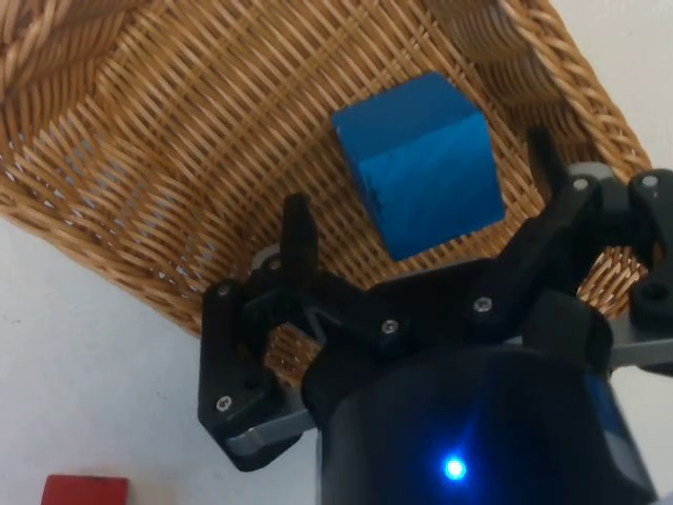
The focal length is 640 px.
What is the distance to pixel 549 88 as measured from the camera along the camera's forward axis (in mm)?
242

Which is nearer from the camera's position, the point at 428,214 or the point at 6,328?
the point at 428,214

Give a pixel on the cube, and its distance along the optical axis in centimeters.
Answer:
(421, 179), 23.8 centimeters

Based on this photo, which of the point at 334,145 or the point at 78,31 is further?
the point at 334,145

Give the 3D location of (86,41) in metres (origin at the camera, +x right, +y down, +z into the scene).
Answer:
(-0.091, -0.080, 0.232)

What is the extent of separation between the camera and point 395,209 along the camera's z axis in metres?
0.243

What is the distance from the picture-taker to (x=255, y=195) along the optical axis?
0.295 meters

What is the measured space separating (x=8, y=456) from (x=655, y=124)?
0.405m

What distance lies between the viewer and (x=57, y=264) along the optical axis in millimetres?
315

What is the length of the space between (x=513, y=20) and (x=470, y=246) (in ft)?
0.436

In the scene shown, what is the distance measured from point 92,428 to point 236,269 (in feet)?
0.537

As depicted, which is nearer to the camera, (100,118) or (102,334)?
(100,118)

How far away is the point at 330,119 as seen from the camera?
0.276 metres

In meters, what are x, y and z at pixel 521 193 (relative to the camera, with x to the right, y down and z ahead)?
(0.091, -0.035, 0.321)

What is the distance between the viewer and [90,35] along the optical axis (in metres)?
0.231

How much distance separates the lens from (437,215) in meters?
0.247

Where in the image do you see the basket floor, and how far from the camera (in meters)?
[159, 158], 0.278 meters

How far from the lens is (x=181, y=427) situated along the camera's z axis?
0.395 m

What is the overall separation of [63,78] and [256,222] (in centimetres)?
10.3
